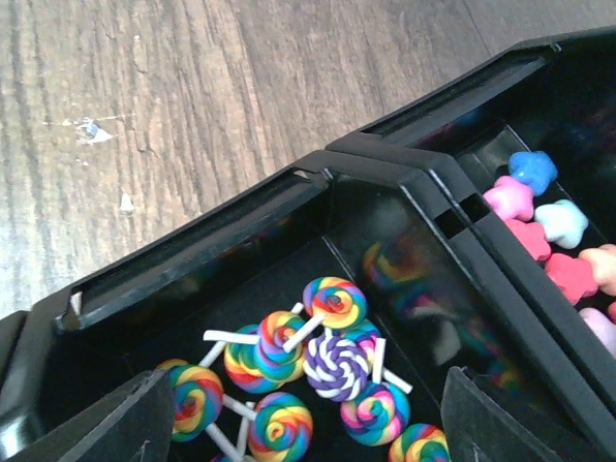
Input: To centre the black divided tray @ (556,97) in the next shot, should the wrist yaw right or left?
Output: right
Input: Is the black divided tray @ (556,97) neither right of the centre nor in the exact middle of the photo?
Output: no
